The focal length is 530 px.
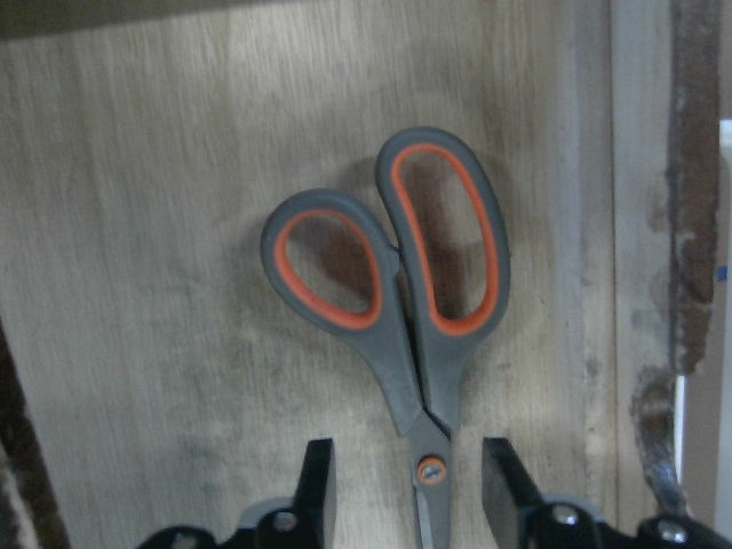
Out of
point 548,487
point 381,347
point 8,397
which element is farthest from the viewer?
point 548,487

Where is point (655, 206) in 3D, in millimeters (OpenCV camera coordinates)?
(70, -17, 129)

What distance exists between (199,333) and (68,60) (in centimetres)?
10.3

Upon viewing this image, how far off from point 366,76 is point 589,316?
10.4 centimetres

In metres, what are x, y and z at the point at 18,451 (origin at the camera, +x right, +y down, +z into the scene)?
(-0.081, 0.040, 0.122)

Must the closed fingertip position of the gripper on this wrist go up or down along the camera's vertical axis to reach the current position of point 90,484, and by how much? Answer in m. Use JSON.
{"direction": "down", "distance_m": 0.025}

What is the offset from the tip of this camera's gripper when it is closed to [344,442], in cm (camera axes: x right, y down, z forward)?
(-2.1, 0.6, 4.5)

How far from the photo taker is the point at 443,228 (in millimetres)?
186

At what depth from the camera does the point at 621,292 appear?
0.487 ft

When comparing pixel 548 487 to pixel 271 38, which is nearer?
pixel 271 38

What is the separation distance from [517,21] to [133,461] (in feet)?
0.693

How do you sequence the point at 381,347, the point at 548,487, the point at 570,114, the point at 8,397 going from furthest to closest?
the point at 548,487 > the point at 381,347 > the point at 570,114 > the point at 8,397

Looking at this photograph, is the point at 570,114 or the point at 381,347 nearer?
the point at 570,114

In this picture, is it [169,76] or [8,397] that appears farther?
[169,76]

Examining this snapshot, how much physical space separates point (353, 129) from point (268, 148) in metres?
0.030

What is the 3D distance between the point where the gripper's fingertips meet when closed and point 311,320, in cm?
5.7

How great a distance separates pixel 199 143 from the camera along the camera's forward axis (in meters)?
0.182

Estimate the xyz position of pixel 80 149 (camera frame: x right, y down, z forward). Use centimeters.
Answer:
(-9.9, -4.4, 18.4)

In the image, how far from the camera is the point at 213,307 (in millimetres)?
194

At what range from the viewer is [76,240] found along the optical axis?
0.624 ft

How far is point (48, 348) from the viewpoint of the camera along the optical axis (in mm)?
199

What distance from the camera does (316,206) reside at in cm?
17.3

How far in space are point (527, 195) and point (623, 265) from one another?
0.044 metres

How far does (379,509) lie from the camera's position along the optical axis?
0.693ft

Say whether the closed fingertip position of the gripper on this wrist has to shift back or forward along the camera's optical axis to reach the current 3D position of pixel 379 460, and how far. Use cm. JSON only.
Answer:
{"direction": "forward", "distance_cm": 4.6}

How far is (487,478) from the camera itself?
15.4cm

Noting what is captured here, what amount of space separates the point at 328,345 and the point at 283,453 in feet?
0.157
